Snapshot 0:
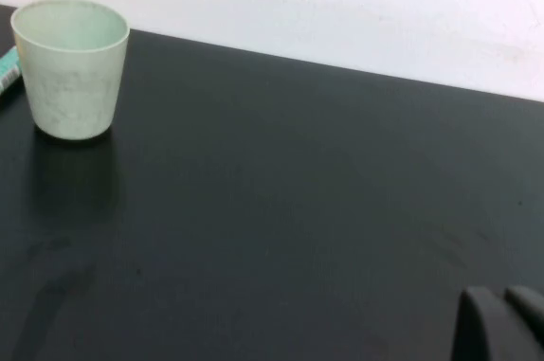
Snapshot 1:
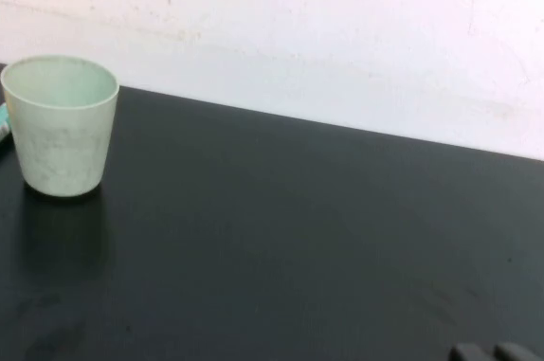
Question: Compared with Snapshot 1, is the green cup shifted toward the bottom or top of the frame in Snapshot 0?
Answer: top

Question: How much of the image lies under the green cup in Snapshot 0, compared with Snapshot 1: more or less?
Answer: more

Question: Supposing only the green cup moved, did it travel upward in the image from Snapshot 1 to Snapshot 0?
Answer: yes

